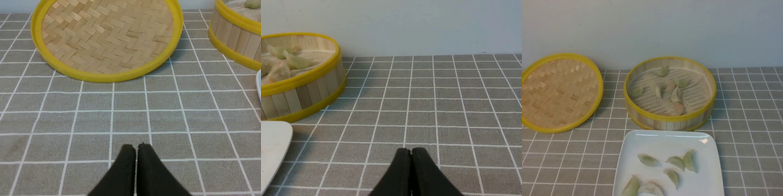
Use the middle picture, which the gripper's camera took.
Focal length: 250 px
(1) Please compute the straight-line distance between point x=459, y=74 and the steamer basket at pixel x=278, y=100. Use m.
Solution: ~0.323 m
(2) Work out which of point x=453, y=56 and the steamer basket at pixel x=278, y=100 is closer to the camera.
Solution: the steamer basket at pixel x=278, y=100
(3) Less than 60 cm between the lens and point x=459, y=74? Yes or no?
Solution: yes
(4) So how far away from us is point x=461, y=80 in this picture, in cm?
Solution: ~46.1 cm
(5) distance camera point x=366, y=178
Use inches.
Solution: ~11.2 in
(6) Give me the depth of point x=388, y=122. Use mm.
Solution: ~369 mm
